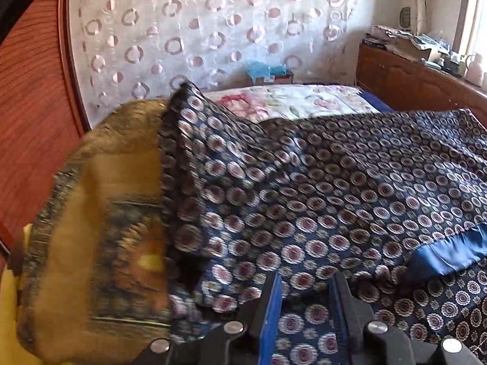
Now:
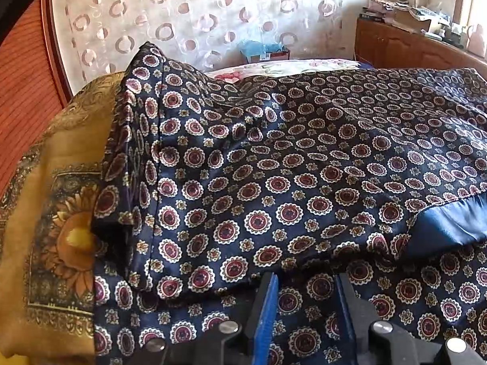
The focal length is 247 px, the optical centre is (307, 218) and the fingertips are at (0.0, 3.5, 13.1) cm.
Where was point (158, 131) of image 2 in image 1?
[205, 171]
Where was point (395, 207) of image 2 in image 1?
[395, 245]
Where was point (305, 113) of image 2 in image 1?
[323, 159]
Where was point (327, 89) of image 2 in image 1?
[339, 133]
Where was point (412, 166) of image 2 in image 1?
[409, 210]
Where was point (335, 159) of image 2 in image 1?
[348, 203]
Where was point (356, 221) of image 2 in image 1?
[367, 256]
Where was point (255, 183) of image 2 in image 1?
[288, 222]
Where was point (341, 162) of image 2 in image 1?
[354, 206]
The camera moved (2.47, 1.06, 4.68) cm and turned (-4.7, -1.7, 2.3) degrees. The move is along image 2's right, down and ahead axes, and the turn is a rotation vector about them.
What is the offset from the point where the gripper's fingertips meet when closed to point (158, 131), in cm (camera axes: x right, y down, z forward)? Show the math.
Match in image 1: (205, 171)
Lens distortion: too large to triangulate
Estimated depth ≈ 14.3 cm
Right of the camera ≈ -10.5 cm
Down from the camera ≈ -6.1 cm
From the fingertips = (right, down, depth) − fingertips = (-10.5, -6.1, 14.3) − (0.0, 3.5, 13.1) = (-10.5, -9.6, 1.2) cm
Between the fingers? no
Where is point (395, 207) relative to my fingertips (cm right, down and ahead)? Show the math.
Match in image 1: (395, 245)
Lens distortion: too large to triangulate
Estimated depth ≈ 14.8 cm
Right of the camera ≈ 5.5 cm
Down from the camera ≈ -0.6 cm
From the fingertips = (right, down, depth) − fingertips = (5.5, -0.6, 14.8) − (0.0, 3.5, 13.1) = (5.5, -4.1, 1.7) cm
Between the fingers? no
